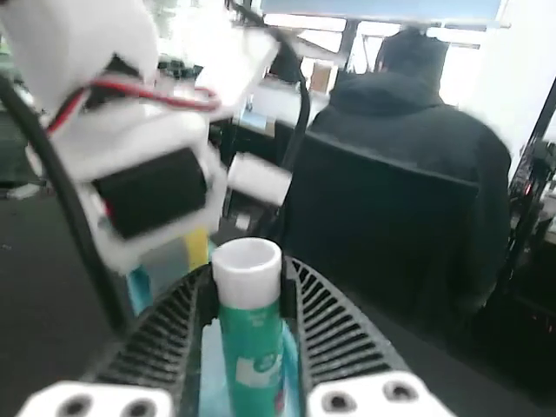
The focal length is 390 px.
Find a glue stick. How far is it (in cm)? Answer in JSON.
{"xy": [248, 262], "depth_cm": 12.4}
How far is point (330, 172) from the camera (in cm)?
76.5
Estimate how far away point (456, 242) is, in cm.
69.4
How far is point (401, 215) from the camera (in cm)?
71.1
